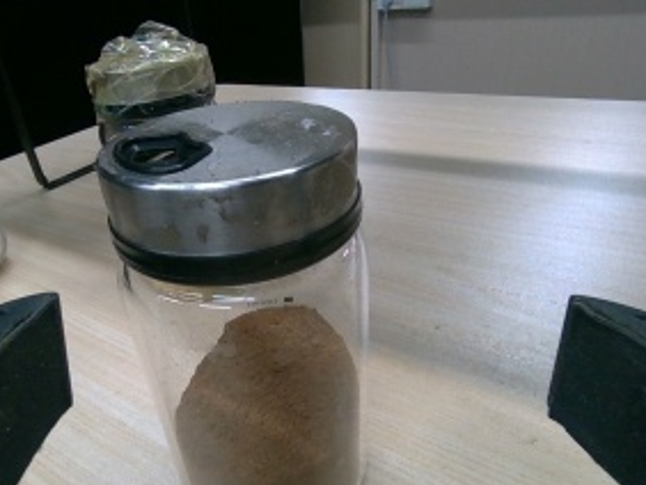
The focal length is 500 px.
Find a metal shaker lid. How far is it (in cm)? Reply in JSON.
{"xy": [230, 181], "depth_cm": 8.4}
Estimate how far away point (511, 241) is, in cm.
26.1
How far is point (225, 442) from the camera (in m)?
0.12
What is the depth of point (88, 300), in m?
0.26
